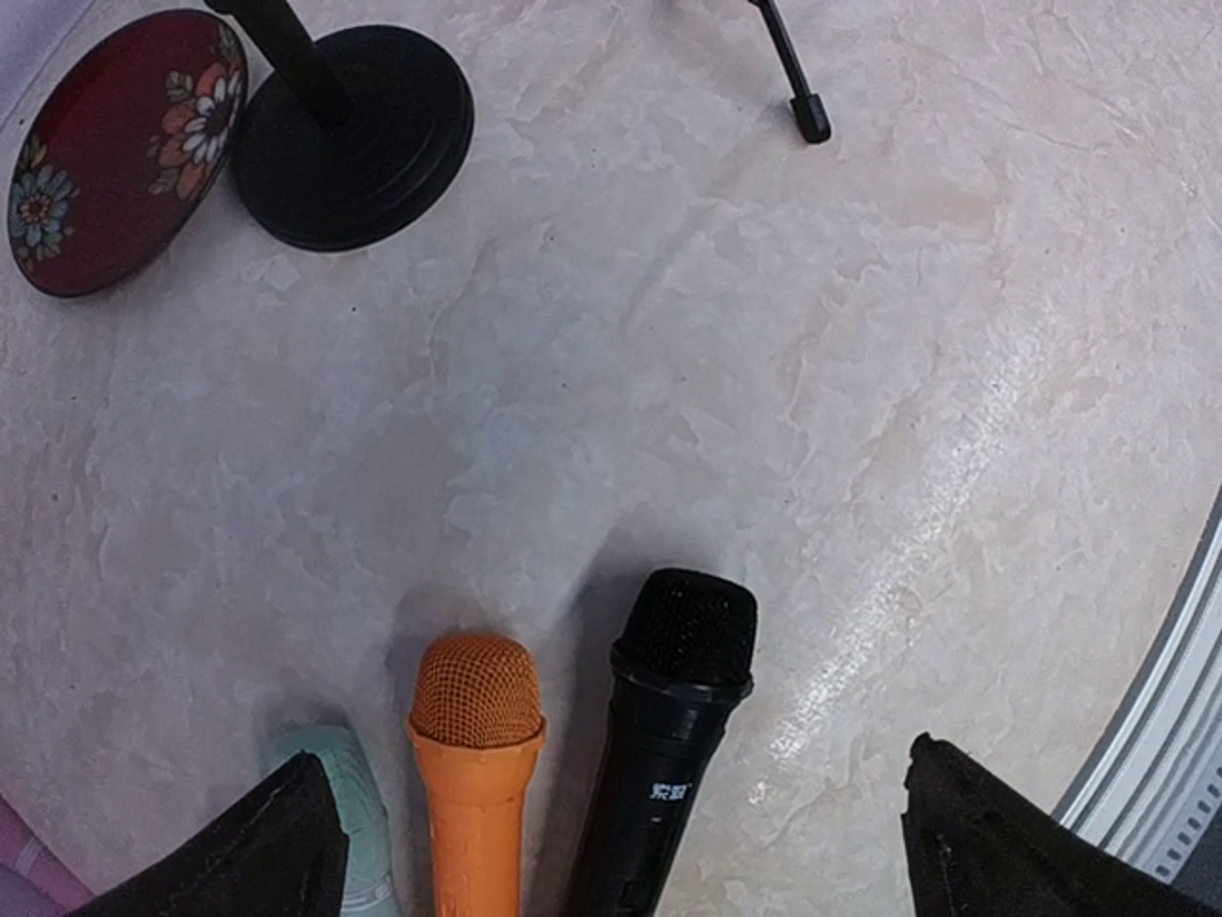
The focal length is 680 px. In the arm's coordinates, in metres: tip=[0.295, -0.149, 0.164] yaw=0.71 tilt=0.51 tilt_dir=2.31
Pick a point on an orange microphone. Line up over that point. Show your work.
Orange microphone: at (478, 725)
Spot straight below the gripper: (623, 635)
Gap right in the picture ≈ -0.048 m
Gap up in the picture ≈ -0.028 m
Picture right, in the arm's axes = (cos(yaw), sin(yaw)) = (cos(0.71), sin(0.71)) = (0.758, 0.652)
Picture up, in the arm's axes = (-sin(yaw), cos(yaw)) = (-0.652, 0.758)
Move = gap right × picture right + gap up × picture up = -0.048 × (0.758, 0.652) + (-0.028) × (-0.652, 0.758) = (-0.018, -0.053) m
Target = tip + move = (0.295, -0.149) + (-0.018, -0.053) = (0.277, -0.202) m
Length of the move = √((-0.018)² + (-0.053)²) = 0.056 m
Lined up before moving (within 0.02 m)? 0.056 ≥ 0.02, so no
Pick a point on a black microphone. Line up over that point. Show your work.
Black microphone: at (680, 658)
Spot straight below the gripper: (623, 635)
Gap right in the picture ≈ 0.018 m
Gap up in the picture ≈ -0.006 m
Picture right, in the arm's axes = (cos(yaw), sin(yaw)) = (cos(0.71), sin(0.71)) = (0.758, 0.652)
Picture up, in the arm's axes = (-sin(yaw), cos(yaw)) = (-0.652, 0.758)
Move = gap right × picture right + gap up × picture up = 0.018 × (0.758, 0.652) + (-0.006) × (-0.652, 0.758) = (0.018, 0.007) m
Target = tip + move = (0.295, -0.149) + (0.018, 0.007) = (0.313, -0.142) m
Length of the move = √(0.018² + 0.007²) = 0.019 m
Lined up before moving (within 0.02 m)? 0.019 < 0.02, so yes
